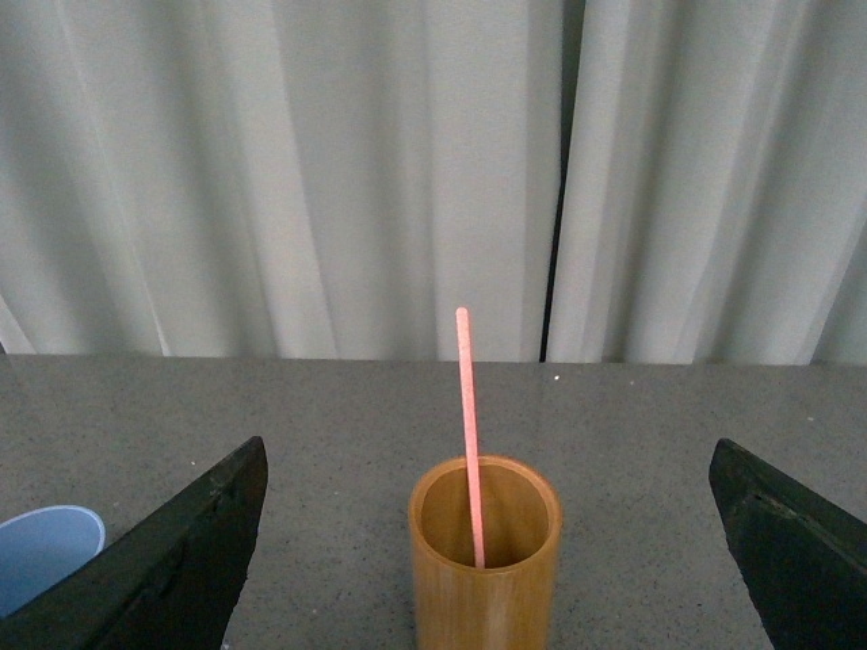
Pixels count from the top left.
(1) Lateral shift needed to align the end effector with the blue cup, in metres? Reply in plain English.
Solution: The side-to-side move that centers the gripper on the blue cup is 0.238 m to the left.
(2) How far must you still advance to be level with the pinkish-red chopstick, in metres? Reply in plain English.
Solution: Counting only the direction the gripper points, the pinkish-red chopstick is ahead of the jaw tips by 0.182 m.
(3) Quick check: fingertips to the blue cup, along the approach axis, how far, in metres? Reply in plain English.
Solution: The approach depth from the fingertips to the blue cup is about 0.135 m.
